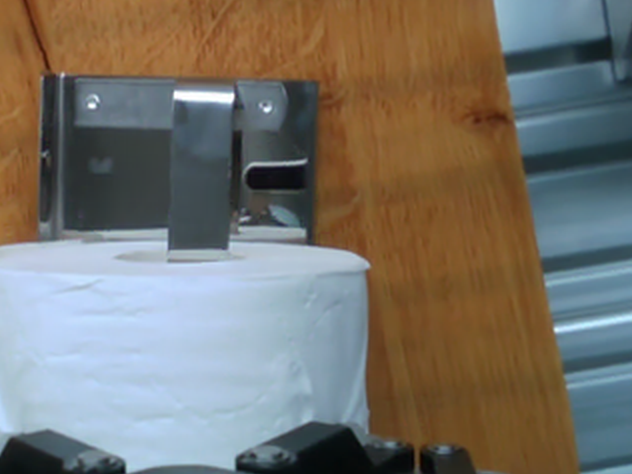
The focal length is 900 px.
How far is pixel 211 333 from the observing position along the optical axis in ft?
0.704

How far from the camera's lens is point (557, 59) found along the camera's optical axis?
1.166ft

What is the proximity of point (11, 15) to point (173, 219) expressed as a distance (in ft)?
0.396

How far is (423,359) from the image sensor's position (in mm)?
353

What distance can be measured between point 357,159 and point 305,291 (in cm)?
13.0

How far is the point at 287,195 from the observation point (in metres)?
0.335

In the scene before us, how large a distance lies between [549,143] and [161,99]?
0.486 feet

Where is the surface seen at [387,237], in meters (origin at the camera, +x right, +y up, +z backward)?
(0.026, 0.000, -0.348)

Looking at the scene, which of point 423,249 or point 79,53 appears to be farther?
point 423,249

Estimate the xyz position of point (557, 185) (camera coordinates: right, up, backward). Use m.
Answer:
(0.090, 0.020, -0.358)

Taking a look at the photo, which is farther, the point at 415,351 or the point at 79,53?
the point at 415,351

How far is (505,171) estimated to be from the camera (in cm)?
35.4

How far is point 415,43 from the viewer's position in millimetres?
346

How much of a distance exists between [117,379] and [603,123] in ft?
0.747

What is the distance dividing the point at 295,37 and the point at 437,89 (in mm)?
57

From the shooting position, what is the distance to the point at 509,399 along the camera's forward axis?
35.9 centimetres

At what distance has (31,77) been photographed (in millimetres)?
324

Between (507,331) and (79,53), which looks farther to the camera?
(507,331)

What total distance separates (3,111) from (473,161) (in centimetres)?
17.8

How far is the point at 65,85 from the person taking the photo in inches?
12.63

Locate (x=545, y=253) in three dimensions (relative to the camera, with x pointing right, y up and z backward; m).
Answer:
(0.086, -0.006, -0.359)
